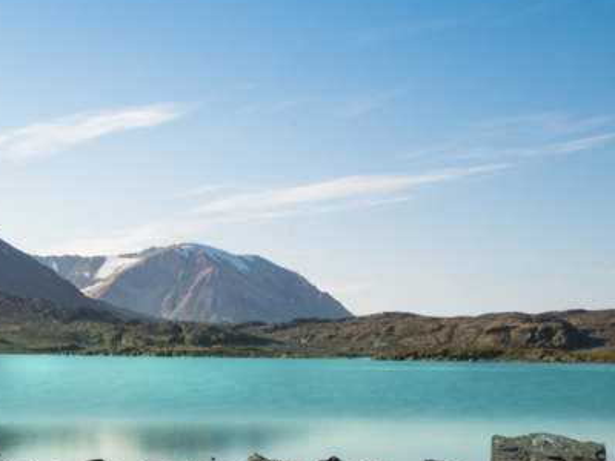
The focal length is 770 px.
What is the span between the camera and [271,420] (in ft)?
194

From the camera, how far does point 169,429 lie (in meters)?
50.6

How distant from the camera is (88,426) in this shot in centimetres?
5108

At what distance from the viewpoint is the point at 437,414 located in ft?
225

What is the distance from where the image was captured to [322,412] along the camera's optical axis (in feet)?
222

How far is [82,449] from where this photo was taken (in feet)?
131

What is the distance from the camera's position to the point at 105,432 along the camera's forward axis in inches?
1874

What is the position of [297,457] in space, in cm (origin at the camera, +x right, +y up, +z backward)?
(-69, -1191, -3995)

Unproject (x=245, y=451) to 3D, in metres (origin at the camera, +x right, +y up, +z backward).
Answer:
(-3.53, -12.20, -41.53)

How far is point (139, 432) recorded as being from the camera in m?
48.1

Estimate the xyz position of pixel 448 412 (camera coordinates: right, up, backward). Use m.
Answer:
(11.77, -16.27, -70.30)

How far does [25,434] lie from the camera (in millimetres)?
45785

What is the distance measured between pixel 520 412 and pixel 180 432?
35875 millimetres
